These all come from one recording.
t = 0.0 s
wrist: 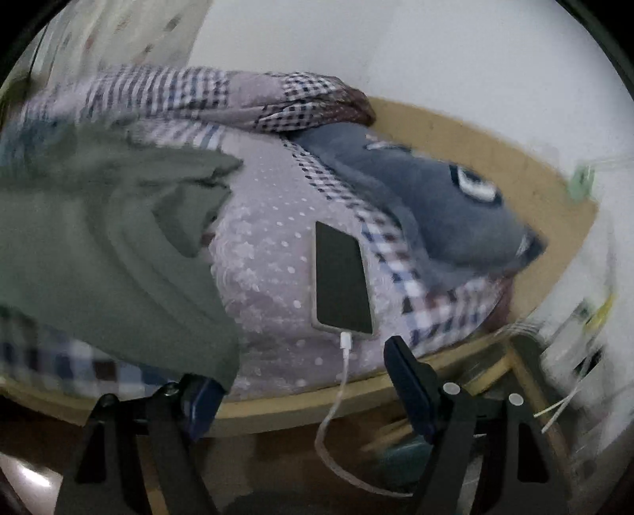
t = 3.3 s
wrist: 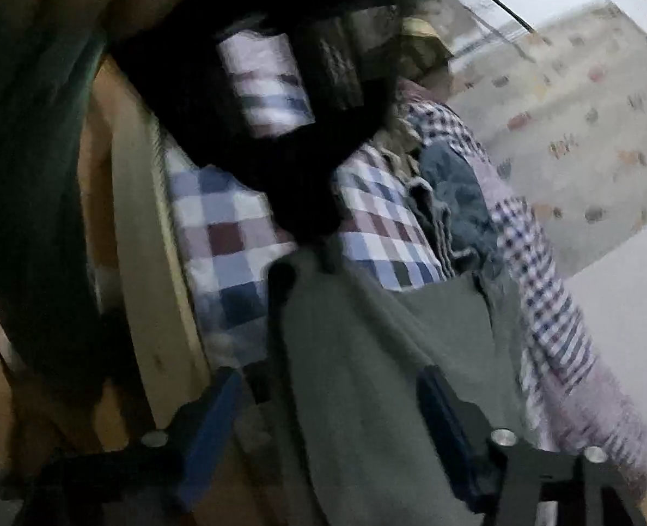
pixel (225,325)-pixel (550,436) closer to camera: pixel (225,325)
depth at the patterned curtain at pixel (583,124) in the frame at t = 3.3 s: 117 centimeters
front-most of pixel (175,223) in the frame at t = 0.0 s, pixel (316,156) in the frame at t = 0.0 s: pixel (175,223) in the frame at t = 0.0 s
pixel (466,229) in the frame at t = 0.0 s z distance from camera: 35 centimeters
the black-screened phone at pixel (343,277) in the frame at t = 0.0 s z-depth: 30 centimeters
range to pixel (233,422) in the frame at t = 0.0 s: 21 centimeters
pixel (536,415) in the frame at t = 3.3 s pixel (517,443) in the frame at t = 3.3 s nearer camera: pixel (517,443) in the frame at t = 3.3 s
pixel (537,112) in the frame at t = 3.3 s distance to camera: 130 centimeters
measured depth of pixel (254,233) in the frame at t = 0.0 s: 29 centimeters
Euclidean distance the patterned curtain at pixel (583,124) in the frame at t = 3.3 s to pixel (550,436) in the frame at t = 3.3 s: 140 centimeters
